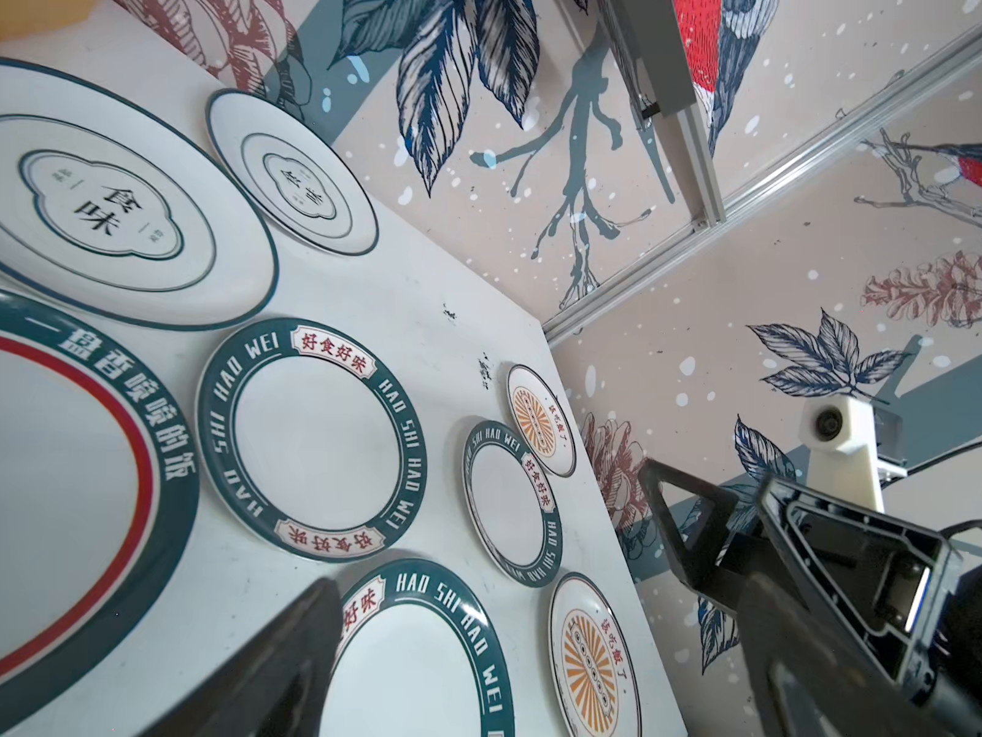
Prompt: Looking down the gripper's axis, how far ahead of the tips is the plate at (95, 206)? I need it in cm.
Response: 21.2

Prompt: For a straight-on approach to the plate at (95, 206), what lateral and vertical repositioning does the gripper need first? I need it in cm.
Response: left: 27.2 and up: 5.2

